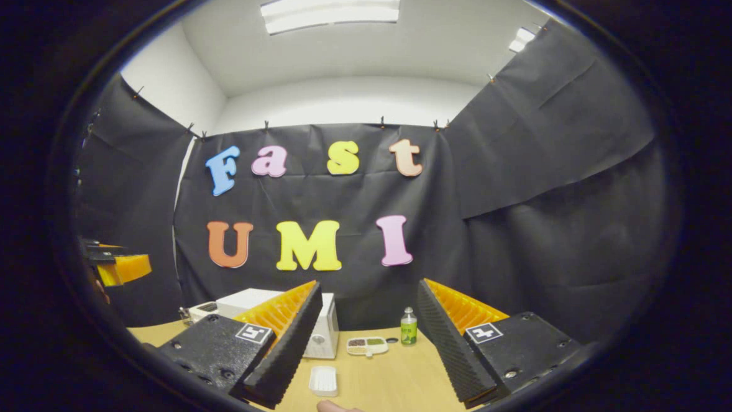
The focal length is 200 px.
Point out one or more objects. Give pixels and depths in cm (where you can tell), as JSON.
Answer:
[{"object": "white container", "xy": [323, 380]}, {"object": "green bottle", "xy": [408, 327], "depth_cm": 61.1}, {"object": "microwave oven", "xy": [324, 324], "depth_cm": 54.3}]

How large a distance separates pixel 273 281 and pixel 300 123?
117.2cm

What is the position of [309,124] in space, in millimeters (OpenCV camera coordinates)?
(-390, -634, 1225)

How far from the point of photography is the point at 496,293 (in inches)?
28.98

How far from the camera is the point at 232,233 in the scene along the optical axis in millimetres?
933

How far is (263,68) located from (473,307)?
8.735ft

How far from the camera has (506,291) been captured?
2.207 ft

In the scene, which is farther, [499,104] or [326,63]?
[326,63]

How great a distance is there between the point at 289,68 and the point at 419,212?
87.92 inches

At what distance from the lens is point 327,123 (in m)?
1.246

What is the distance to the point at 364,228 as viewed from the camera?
1.057 meters

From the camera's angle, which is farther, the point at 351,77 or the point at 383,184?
the point at 351,77

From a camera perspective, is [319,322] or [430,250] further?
[430,250]

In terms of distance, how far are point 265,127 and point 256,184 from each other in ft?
1.702

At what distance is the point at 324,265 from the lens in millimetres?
977

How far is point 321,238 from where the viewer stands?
1018mm

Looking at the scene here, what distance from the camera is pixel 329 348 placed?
51.4 centimetres

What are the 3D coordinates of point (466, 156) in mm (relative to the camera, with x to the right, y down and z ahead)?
(609, -340, 1064)
